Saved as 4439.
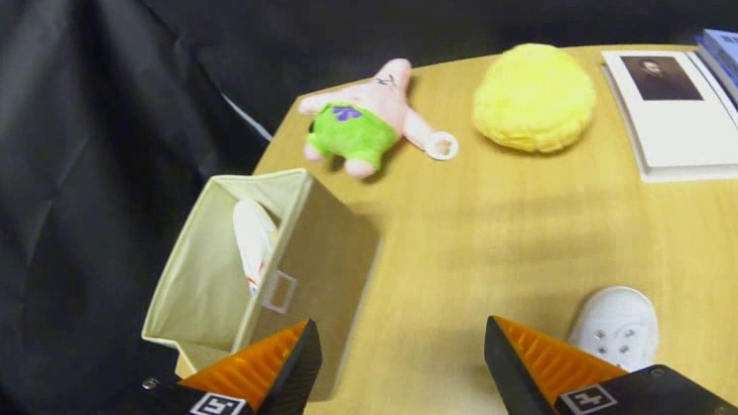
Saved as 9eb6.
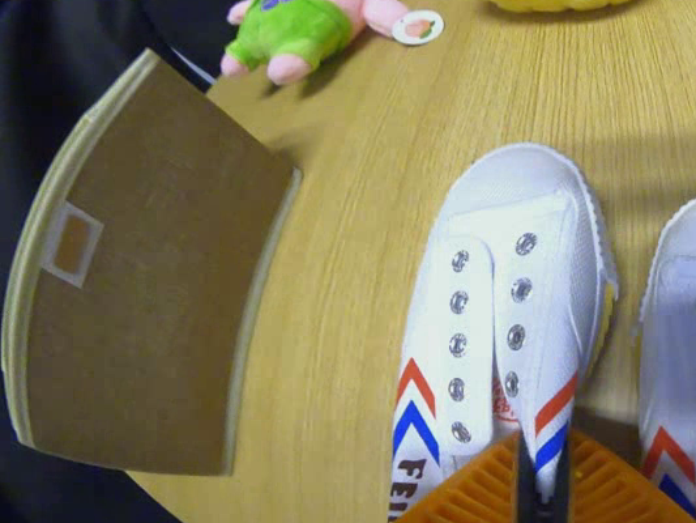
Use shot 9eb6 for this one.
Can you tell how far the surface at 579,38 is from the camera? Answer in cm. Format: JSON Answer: {"estimate_cm": 22.8}
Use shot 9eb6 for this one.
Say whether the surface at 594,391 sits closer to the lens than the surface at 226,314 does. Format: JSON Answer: {"estimate": true}
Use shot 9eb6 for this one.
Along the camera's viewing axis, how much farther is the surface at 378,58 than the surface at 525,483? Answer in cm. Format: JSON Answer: {"estimate_cm": 26.0}
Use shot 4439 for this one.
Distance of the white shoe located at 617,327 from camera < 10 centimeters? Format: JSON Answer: {"estimate": false}
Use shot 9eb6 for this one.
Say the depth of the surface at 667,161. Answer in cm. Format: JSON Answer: {"estimate_cm": 16.0}
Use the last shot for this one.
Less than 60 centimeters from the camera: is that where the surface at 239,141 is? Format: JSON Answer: {"estimate": true}
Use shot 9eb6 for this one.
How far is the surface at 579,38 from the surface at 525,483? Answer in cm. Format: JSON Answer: {"estimate_cm": 30.2}
